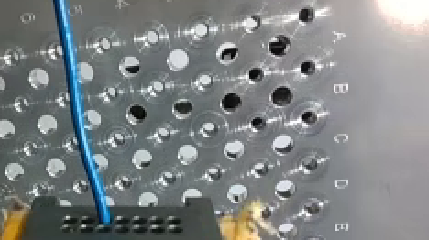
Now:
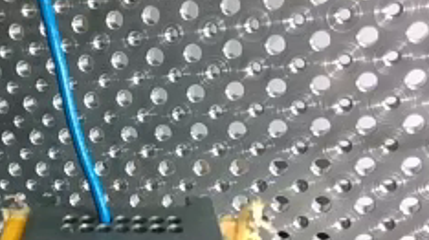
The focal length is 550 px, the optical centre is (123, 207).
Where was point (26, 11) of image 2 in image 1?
out of view
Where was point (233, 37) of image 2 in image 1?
out of view
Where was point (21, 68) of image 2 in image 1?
out of view
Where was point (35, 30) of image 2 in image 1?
out of view
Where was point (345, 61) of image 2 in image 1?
out of view
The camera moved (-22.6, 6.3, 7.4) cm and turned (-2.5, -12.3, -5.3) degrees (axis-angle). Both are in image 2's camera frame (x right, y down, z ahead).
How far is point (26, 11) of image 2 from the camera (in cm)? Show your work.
In image 1: out of view, so can't triangulate
Estimated depth ≈ 30.5 cm
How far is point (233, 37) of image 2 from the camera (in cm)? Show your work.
In image 1: out of view, so can't triangulate
Estimated depth ≈ 26.8 cm
